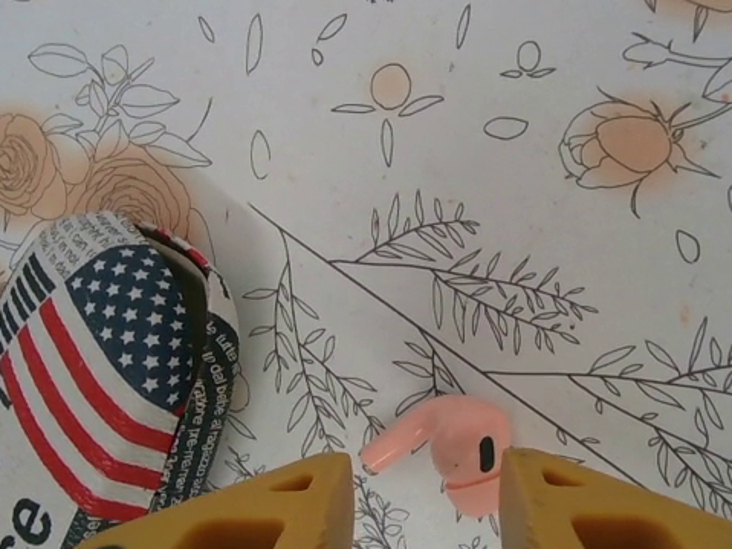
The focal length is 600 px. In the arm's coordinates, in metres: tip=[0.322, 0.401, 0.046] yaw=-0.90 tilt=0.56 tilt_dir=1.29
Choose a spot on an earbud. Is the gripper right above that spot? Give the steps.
Earbud: at (463, 430)
Where the gripper would land: (468, 439)
Offset right in the image: about -0.001 m
Offset up in the image: about 0.002 m
Image right, in the arm's axes = (cos(yaw), sin(yaw)) = (cos(-0.90), sin(-0.90)) = (0.622, -0.783)
Image up, in the arm's axes = (-sin(yaw), cos(yaw)) = (0.783, 0.622)
Move = offset right * image right + offset up * image up = -0.001 * (0.622, -0.783) + 0.002 * (0.783, 0.622) = (0.001, 0.002) m
Goal = tip + move = (0.322, 0.401) + (0.001, 0.002) = (0.323, 0.403) m
Distance to move = sqrt(0.001^2 + 0.002^2) = 0.002 m
Lined up (within 0.02 m)? 0.002 < 0.02, so yes
